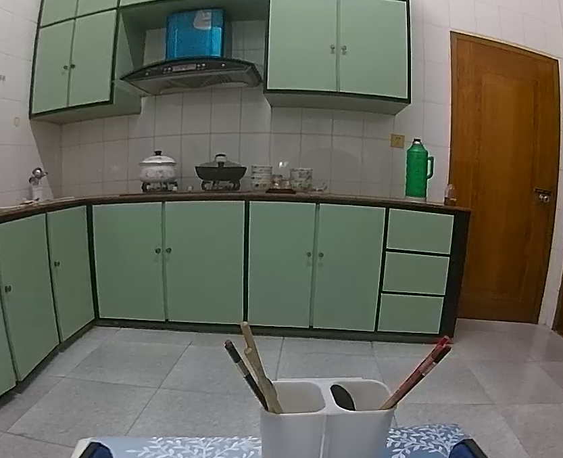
Range to the spot at (x=217, y=102)?
Answer: 2.69 meters.
What distance separates the spot at (x=468, y=34) from the camera?
Answer: 2.50 meters.
What distance separates the spot at (x=557, y=222) from the camera?
Answer: 2.58 meters.
Can you tell if the spot at (x=513, y=288) is more than 4 meters away from the camera? Write 1 for yes and 0 for no.
Answer: 0
how far the spot at (x=493, y=312) from the spot at (x=513, y=288)
Answer: 0.23 meters.
